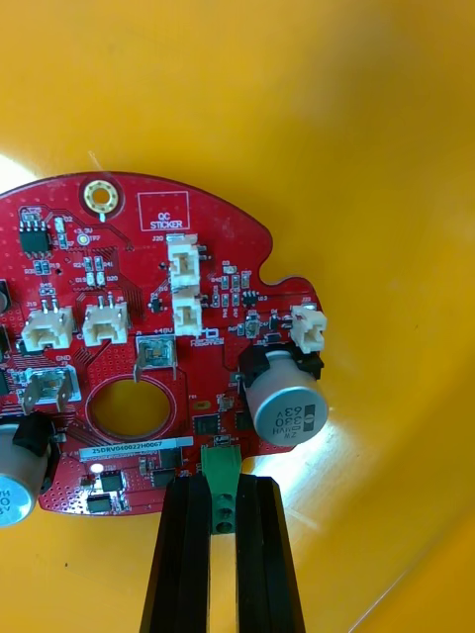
sensor-to-surface at 356,566 distance (m) ... 0.128
sensor-to-round red circuit board located at 147,298 distance (m) ... 0.087
sensor-to-surface at 394,273 distance (m) ... 0.101
sensor-to-surface at 202,302 distance (m) ... 0.089
sensor-to-surface at 445,136 distance (m) ... 0.093
sensor-to-surface at 218,72 distance (m) ... 0.083
